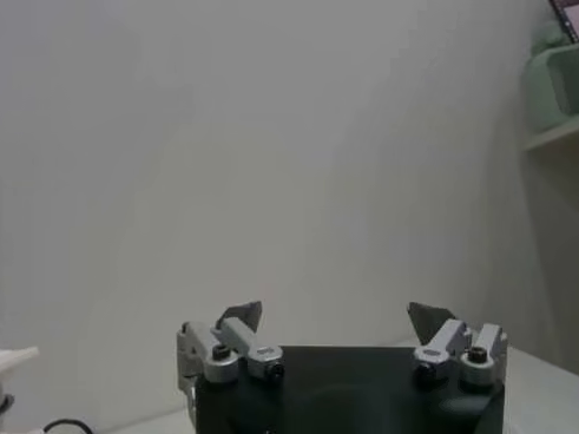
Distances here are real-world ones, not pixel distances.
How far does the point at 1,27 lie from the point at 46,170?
0.253 meters

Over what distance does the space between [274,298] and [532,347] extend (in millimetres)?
482

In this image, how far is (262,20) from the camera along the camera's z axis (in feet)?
2.272

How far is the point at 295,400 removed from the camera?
0.424 feet

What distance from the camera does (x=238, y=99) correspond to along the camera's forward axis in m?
0.682

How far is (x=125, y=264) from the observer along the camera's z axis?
2.168ft

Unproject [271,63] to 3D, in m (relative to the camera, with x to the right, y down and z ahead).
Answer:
(-0.030, -0.272, 0.688)

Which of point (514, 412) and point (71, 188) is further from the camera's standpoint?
point (71, 188)

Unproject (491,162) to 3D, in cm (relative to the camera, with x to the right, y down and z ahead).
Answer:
(37.4, -10.2, 68.8)

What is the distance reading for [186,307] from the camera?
0.658 metres

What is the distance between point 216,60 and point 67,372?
1.883 ft

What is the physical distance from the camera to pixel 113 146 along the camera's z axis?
67.3cm

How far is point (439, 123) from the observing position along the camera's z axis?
27.14 inches

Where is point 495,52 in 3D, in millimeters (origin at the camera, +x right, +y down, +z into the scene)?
(392, -312, 701)

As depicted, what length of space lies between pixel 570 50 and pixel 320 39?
0.424 m

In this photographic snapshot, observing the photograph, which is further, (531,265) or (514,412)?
(531,265)

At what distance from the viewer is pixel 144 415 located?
0.637 m

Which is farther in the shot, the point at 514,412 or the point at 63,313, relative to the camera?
the point at 63,313

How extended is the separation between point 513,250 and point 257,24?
62.0cm

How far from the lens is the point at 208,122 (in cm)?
67.9

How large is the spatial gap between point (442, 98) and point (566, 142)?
219 millimetres
